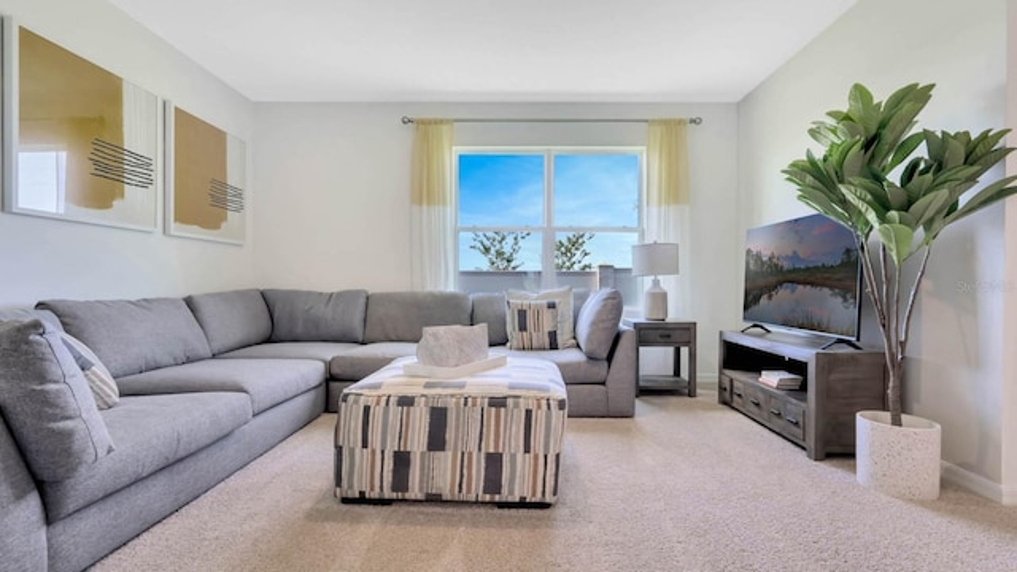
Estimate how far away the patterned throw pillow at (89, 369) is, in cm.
188.9
